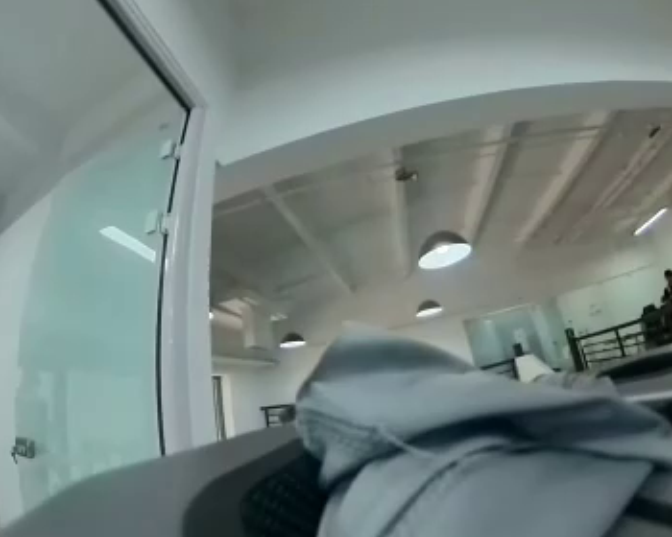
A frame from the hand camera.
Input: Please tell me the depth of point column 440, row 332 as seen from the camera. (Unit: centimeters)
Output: Point column 440, row 332 sits about 629.3 cm away.
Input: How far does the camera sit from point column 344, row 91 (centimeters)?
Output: It's about 127.3 cm away.
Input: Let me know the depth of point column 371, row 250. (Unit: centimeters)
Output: It's roughly 544.6 cm from the lens.
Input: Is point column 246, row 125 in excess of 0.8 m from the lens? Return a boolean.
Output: True
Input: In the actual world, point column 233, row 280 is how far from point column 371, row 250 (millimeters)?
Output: approx 2651 mm
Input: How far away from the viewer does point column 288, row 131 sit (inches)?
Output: I'd estimate 48.2 in.
